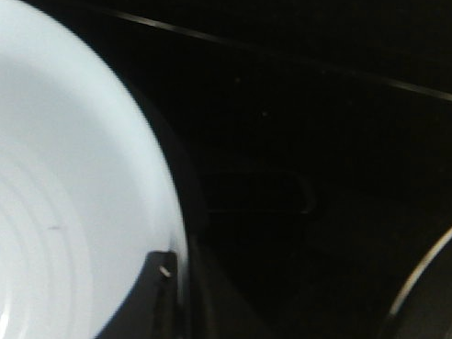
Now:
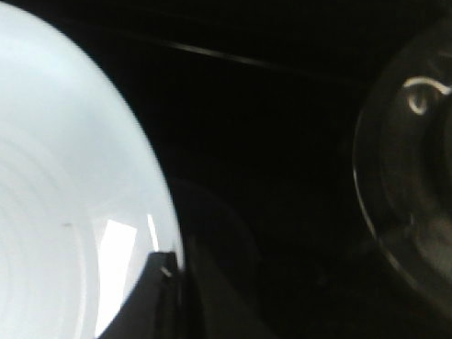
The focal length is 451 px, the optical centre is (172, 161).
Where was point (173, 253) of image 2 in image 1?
on the gripper
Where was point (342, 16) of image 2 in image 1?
[332, 126]
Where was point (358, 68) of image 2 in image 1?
[364, 244]
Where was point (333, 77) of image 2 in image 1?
[312, 259]
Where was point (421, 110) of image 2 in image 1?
out of view
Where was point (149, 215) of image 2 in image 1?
moved
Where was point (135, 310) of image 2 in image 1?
on the gripper
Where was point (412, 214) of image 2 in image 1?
out of view
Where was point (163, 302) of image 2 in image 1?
on the gripper
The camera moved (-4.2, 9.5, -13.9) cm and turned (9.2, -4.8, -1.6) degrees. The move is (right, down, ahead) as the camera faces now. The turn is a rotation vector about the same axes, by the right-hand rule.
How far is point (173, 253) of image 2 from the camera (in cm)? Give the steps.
Same point in image 1: it moves with the camera, so can't triangulate
Depth ≈ 11.0 cm
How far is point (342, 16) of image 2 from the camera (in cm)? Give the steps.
Same point in image 1: (332, 126)
Lens distortion: small
Without the rotation = (332, 126) rotated by (-9.2, 4.8, 1.6) degrees = (376, 204)
Shift in y = 204 - 16 = 188 px
Pixels from centre = 204 - 161 = 43 px
Depth = (focal length * move down - pixels from centre * move ahead) / shift = (451 * 9.5 - 43 * (-13.9)) / 188 = (4284.5 - (-597.7)) / 188 = 4882.2 / 188 = 26.0 cm
